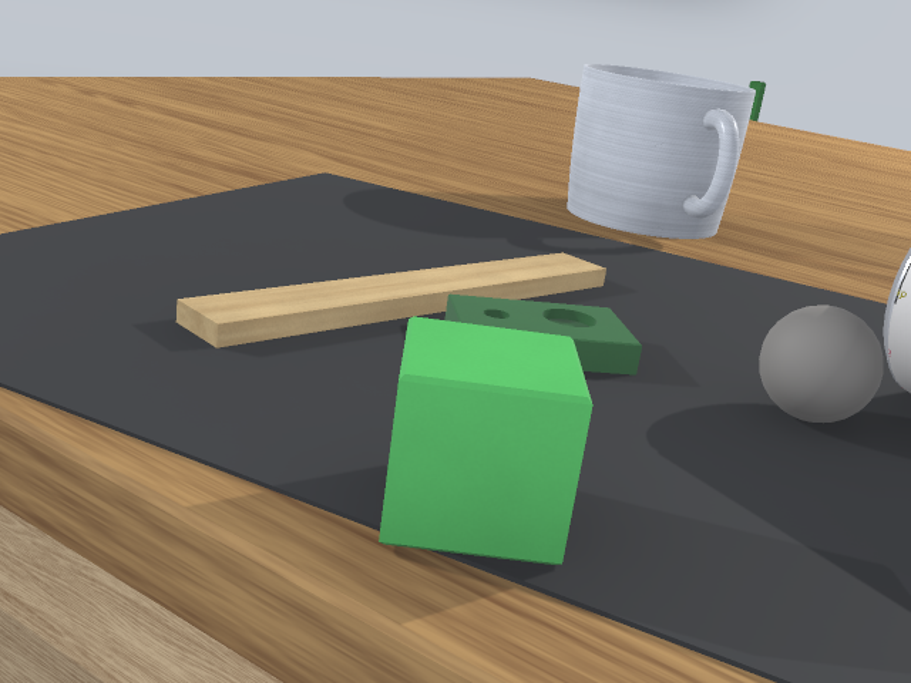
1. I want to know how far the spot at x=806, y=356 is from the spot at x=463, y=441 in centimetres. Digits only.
14.0
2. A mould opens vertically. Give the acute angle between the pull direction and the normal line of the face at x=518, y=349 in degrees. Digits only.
0
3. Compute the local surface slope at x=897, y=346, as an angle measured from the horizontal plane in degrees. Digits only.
66
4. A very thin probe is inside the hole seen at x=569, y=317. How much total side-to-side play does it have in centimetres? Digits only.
1.9
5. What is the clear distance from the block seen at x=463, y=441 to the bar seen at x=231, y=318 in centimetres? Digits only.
8.6
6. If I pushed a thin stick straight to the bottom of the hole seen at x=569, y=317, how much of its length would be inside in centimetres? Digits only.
0.4
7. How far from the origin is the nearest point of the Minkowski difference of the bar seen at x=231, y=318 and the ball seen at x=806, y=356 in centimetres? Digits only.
10.7
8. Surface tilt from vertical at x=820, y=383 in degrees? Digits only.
2
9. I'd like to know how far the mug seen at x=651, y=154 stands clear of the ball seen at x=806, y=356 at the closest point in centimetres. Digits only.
20.1
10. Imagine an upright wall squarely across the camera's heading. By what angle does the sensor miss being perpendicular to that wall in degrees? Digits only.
71
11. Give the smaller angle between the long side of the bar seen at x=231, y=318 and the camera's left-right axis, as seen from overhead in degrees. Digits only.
43
